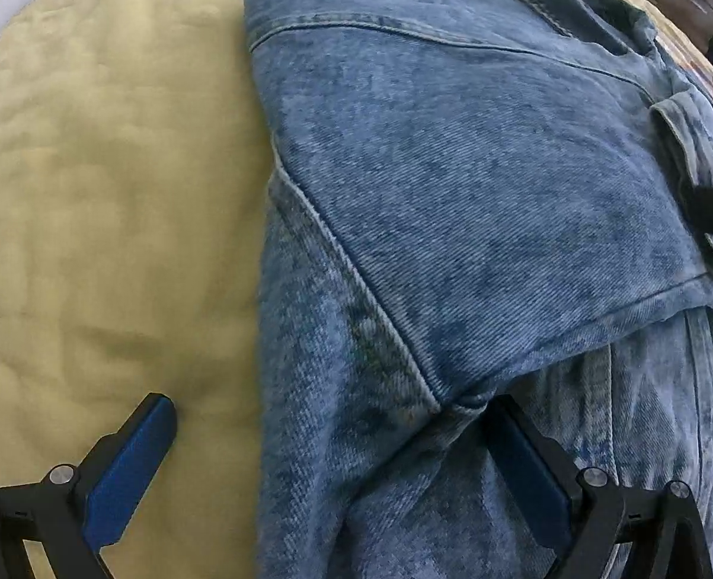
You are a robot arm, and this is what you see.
> what depth is the light-blue denim jacket near (x=472, y=176) at
The depth of the light-blue denim jacket near (x=472, y=176) is 10.6 centimeters.
> So how far away from us is the yellow printed bedspread near (x=75, y=188) in this picture?
The yellow printed bedspread near (x=75, y=188) appears at a camera distance of 11.4 centimeters.
> Which would the camera see as farther away: the surface at (x=462, y=471) or the surface at (x=502, y=19)?
For the surface at (x=462, y=471) versus the surface at (x=502, y=19), the deeper object is the surface at (x=502, y=19).
> Give me the range from the camera to the surface at (x=125, y=413).
Seen from the camera, the surface at (x=125, y=413) lies at a depth of 8.9 centimeters.
> Is the surface at (x=482, y=508) at a shallower depth than the surface at (x=51, y=95)? Answer yes or no.
yes
> Please determine how far apart the yellow printed bedspread near (x=75, y=188) and the light-blue denim jacket near (x=472, y=176) are.
Measured in 3D, the distance from the yellow printed bedspread near (x=75, y=188) to the light-blue denim jacket near (x=472, y=176) is 15.3 centimeters.
> Tell me the distance from the camera to the surface at (x=15, y=289).
Looking through the camera, the surface at (x=15, y=289) is about 9.8 centimeters away.
